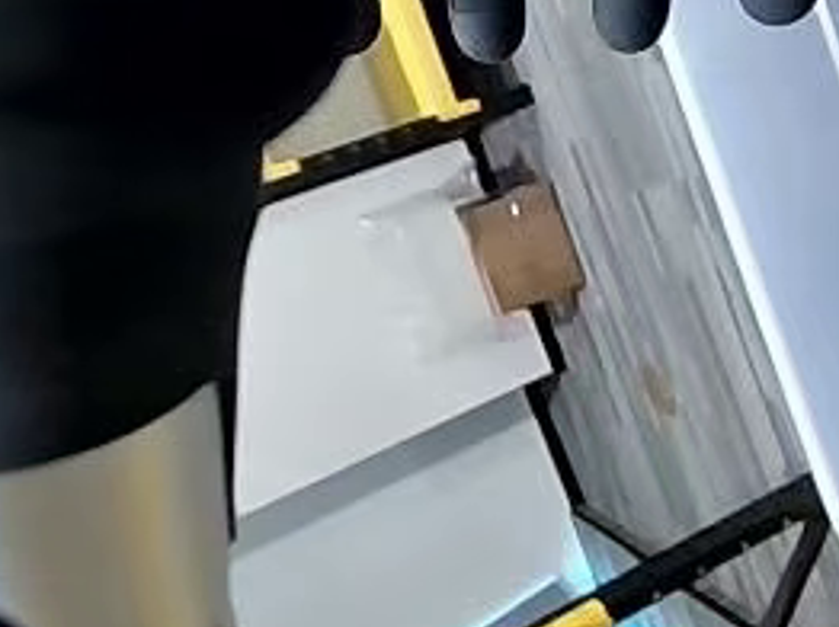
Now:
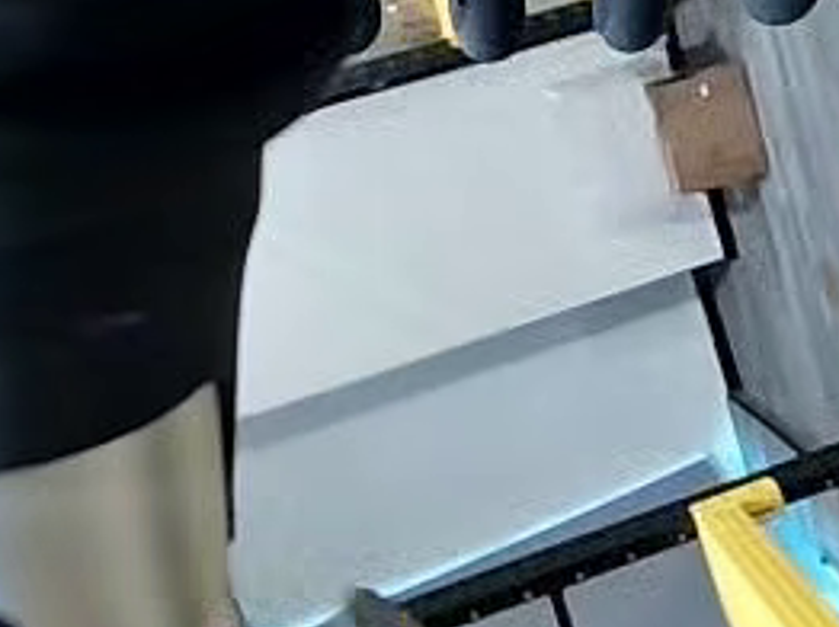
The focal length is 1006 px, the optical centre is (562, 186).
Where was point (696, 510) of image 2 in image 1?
out of view
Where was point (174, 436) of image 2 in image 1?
on the gripper
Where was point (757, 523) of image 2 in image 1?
out of view
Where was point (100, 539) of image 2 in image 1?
on the gripper
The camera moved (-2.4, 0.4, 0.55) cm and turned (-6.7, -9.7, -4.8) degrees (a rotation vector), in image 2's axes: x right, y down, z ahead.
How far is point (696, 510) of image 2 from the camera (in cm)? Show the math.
Same point in image 1: out of view, so can't triangulate
Estimated depth ≈ 79.2 cm
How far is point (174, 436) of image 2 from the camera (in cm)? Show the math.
Same point in image 1: it moves with the camera, so can't triangulate
Estimated depth ≈ 6.7 cm
